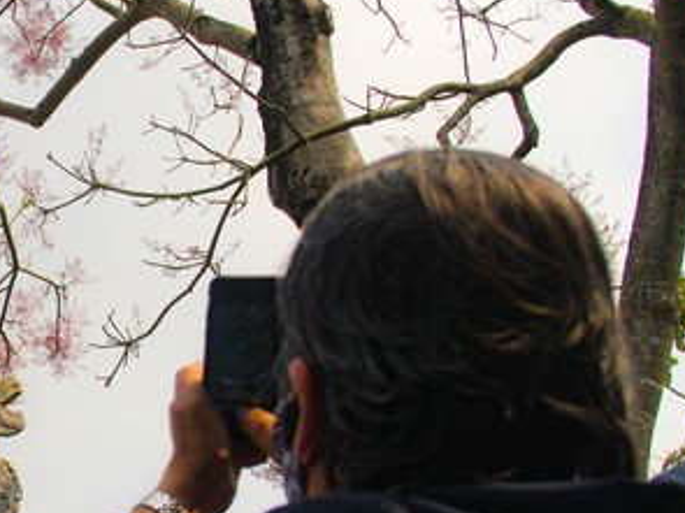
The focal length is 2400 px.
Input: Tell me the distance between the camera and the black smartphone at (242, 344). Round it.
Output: Approx. 1.7 meters.
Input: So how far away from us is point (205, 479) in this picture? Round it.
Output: Approx. 1.8 meters.
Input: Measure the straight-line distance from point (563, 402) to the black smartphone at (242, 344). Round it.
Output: Approx. 0.3 meters.
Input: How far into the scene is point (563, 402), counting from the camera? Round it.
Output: Approx. 1.5 meters.
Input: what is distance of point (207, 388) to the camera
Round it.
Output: Approx. 1.8 meters.
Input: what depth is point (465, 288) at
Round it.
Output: Approx. 1.5 meters.
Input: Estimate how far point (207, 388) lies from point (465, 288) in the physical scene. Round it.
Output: Approx. 0.3 meters.
